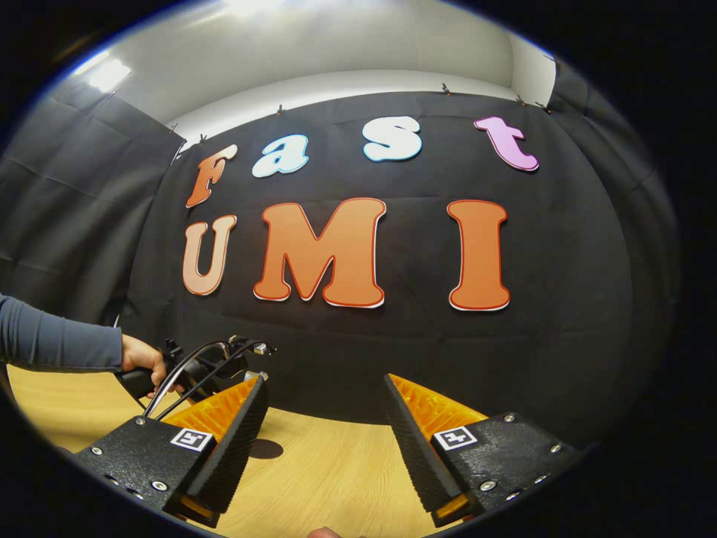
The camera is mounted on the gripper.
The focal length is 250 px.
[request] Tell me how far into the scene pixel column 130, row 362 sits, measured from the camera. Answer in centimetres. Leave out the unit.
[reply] 16.9
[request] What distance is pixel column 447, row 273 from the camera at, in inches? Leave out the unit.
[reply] 19.7
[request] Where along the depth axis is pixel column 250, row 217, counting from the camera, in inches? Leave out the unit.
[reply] 26.3
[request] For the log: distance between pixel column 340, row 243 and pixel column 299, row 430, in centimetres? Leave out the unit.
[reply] 53.4
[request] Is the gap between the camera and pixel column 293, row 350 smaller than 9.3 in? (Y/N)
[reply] N
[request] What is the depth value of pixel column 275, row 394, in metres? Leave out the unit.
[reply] 0.551
